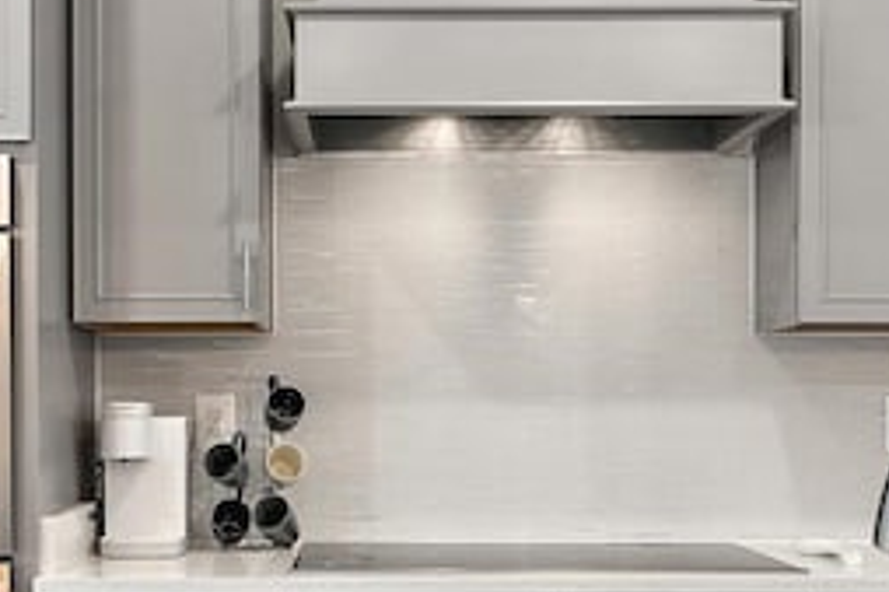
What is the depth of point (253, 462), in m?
3.486
